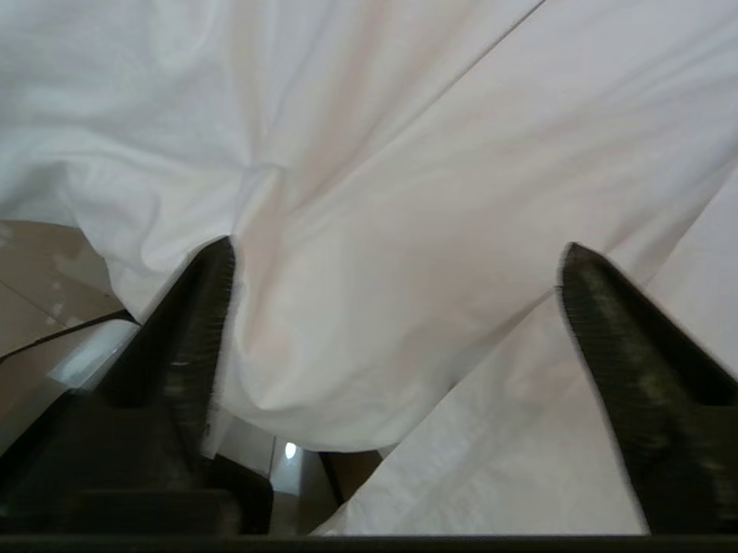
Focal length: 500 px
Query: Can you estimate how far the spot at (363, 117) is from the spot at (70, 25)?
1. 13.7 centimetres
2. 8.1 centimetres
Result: 1. 13.7 centimetres
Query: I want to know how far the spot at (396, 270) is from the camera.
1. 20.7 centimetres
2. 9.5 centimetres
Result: 1. 20.7 centimetres
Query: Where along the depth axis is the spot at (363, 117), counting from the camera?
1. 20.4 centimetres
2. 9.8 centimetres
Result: 1. 20.4 centimetres
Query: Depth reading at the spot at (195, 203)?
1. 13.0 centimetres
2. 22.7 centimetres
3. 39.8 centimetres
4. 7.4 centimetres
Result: 2. 22.7 centimetres
